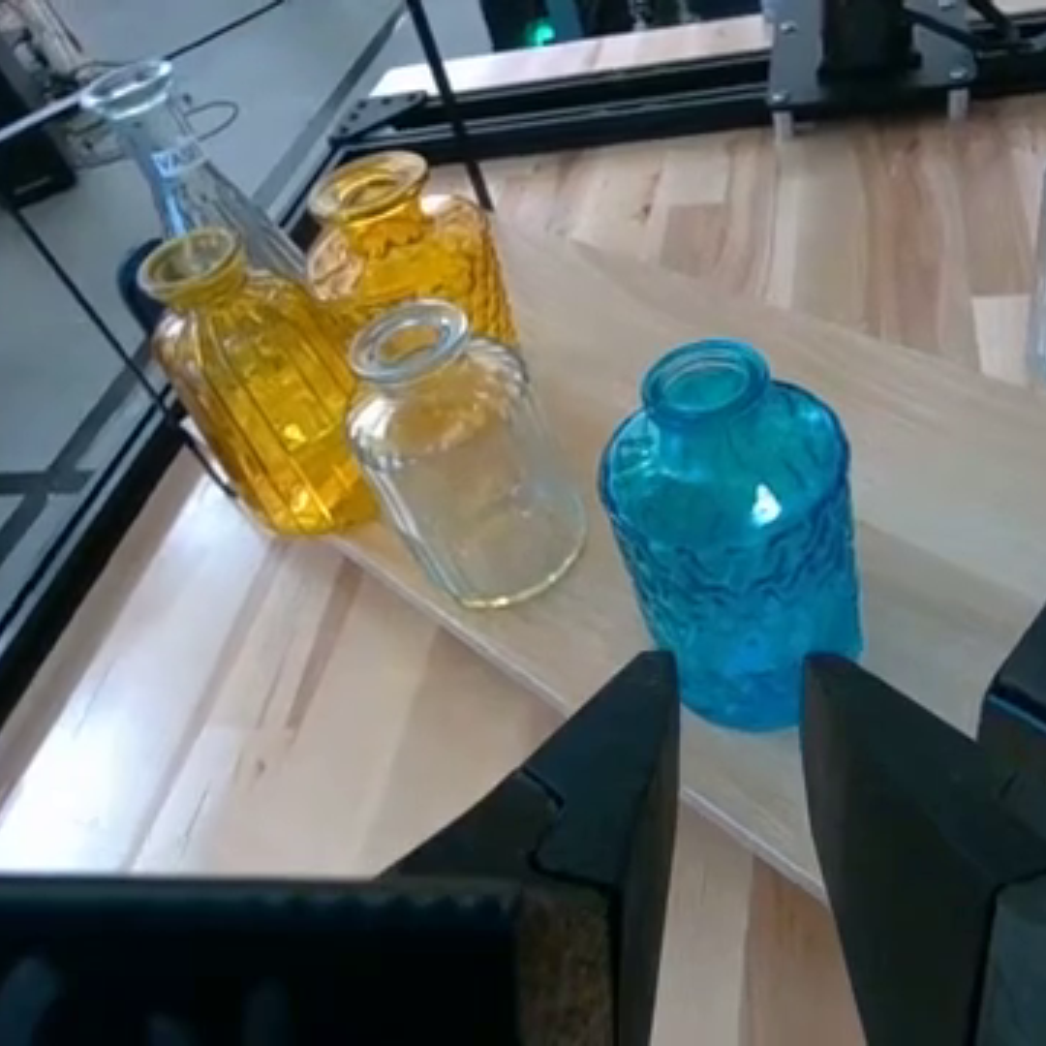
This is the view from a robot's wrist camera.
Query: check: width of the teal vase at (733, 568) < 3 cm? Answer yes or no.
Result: no
